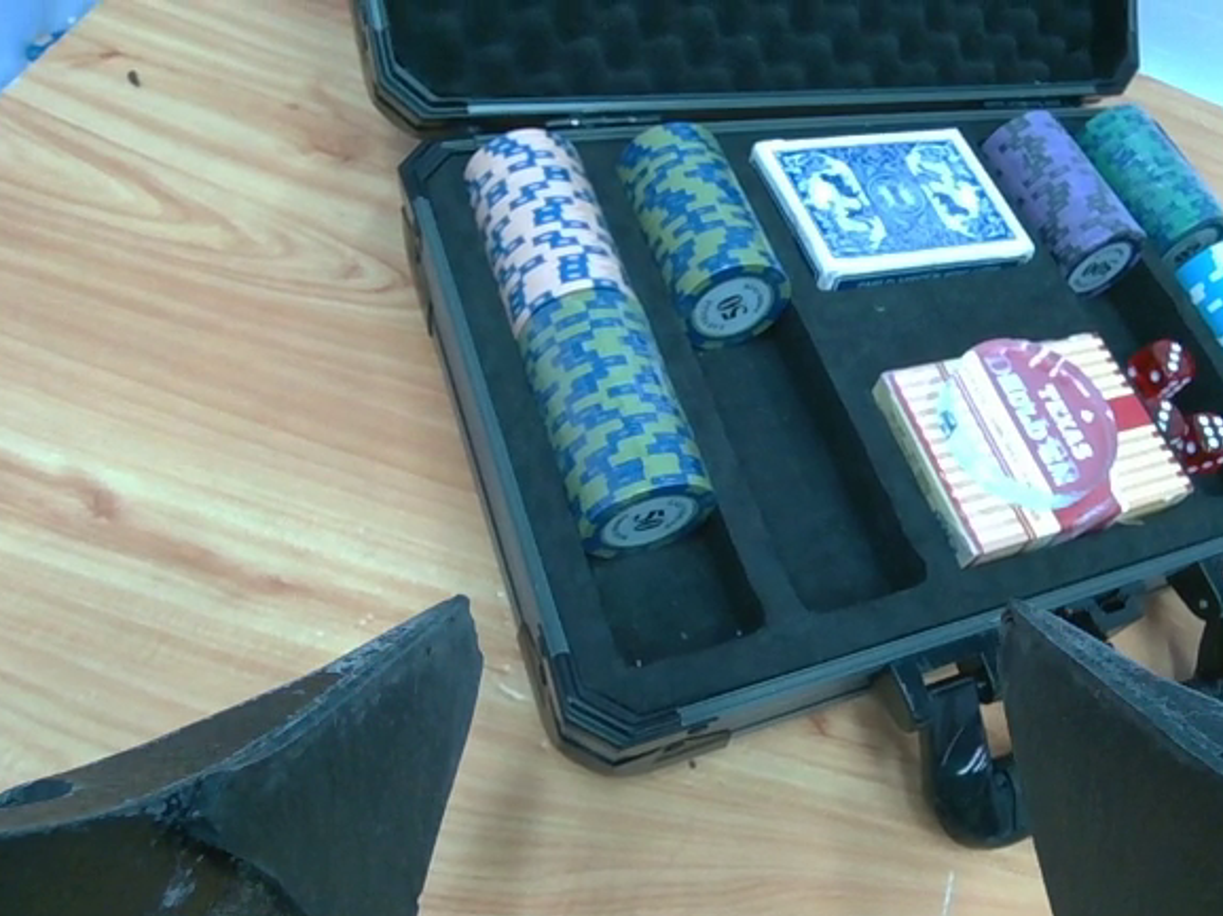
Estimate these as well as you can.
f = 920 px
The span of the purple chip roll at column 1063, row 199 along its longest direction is 7.6 cm.
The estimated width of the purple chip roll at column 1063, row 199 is 3.3 cm.
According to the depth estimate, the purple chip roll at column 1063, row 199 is 34.7 cm from the camera.
